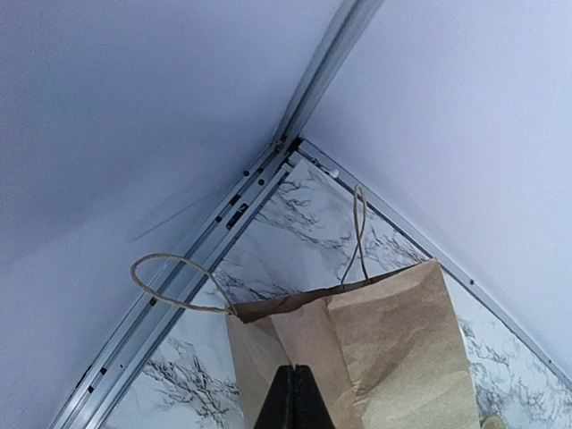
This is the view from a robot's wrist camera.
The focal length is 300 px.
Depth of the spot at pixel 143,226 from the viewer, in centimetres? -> 22.6 centimetres
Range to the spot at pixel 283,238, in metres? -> 0.402 metres
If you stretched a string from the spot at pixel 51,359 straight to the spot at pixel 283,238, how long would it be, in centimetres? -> 30.9 centimetres
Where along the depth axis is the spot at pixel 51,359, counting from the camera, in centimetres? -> 18.2 centimetres
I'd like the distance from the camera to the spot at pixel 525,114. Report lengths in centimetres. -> 24.5 centimetres
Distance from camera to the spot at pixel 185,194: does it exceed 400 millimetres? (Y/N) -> N
